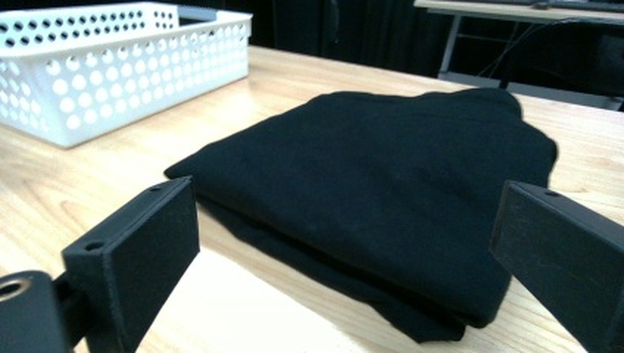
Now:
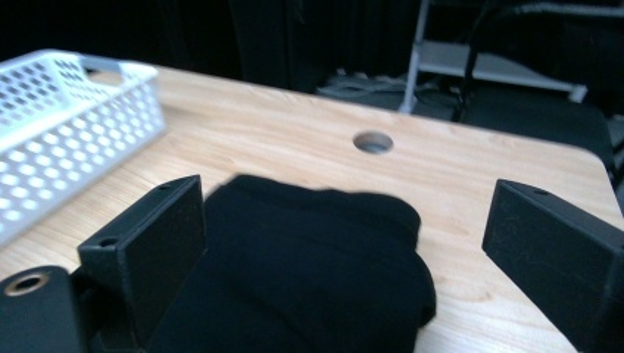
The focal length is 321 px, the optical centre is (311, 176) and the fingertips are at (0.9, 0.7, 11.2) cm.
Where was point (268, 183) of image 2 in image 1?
[364, 94]
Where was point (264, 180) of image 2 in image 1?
[359, 93]
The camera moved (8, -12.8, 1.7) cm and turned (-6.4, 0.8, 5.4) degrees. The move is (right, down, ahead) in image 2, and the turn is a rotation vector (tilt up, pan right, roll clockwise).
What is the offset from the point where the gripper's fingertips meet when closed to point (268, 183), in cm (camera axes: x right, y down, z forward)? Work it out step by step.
Match in image 1: (364, 94)
Lens distortion: small
Corrected for the turn = (364, 94) rotated by (6.4, -0.8, -5.4) degrees = (351, 50)
Shift in y = 50 − 183 = -133 px
Pixels from centre = 50 − 176 = -126 px
Depth = (focal length × move down − pixels from centre × move ahead) / shift = (321 × (-12.8) − (-126) × 1.7) / (-133) = (-4108.8 − (-214.2)) / (-133) = -3894.6 / (-133) = 29.3 cm
Right of the camera = (x − centre x) × depth / focal length = (268 − 311) × 29.3 / 321 = -3.9 cm
Down from the camera = (y − centre y) × depth / focal length = (183 − 176) × 29.3 / 321 = 0.6 cm
Offset = (right, down, depth) − fingertips = (-3.9, 0.6, 29.3) − (0.9, 0.7, 11.2) = (-4.8, -0.1, 18.1) cm
If I closed now, would that point be between the fingertips? no
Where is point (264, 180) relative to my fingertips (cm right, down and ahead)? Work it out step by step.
Match in image 1: (359, 93)
Lens distortion: small
Corrected for the turn = (359, 93) rotated by (6.4, -0.8, -5.4) degrees = (346, 50)
Shift in y = 50 − 180 = -130 px
Pixels from centre = 50 − 176 = -126 px
Depth = (focal length × move down − pixels from centre × move ahead) / shift = (321 × (-12.8) − (-126) × 1.7) / (-130) = (-4108.8 − (-214.2)) / (-130) = -3894.6 / (-130) = 30.0 cm
Right of the camera = (x − centre x) × depth / focal length = (264 − 311) × 30.0 / 321 = -4.4 cm
Down from the camera = (y − centre y) × depth / focal length = (180 − 176) × 30.0 / 321 = 0.4 cm
Offset = (right, down, depth) − fingertips = (-4.4, 0.4, 30.0) − (0.9, 0.7, 11.2) = (-5.3, -0.3, 18.8) cm
If I closed now, would that point be between the fingertips? no
